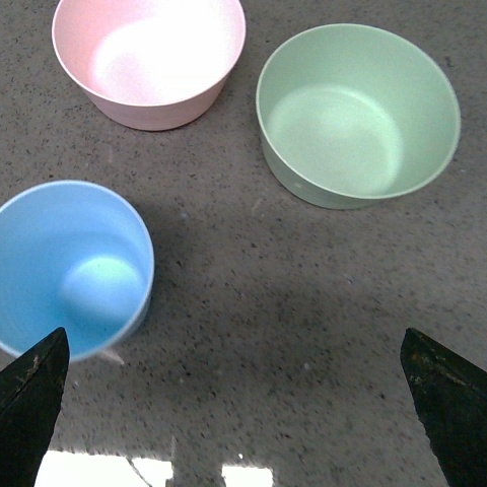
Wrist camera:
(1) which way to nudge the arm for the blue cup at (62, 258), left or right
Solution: Should be left.
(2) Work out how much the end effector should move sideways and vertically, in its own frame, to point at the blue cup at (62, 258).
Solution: The gripper should go 0.082 metres to the left and 0.047 metres down.
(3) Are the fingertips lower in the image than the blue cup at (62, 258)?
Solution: Yes.
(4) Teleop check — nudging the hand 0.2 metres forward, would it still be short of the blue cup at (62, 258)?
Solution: no
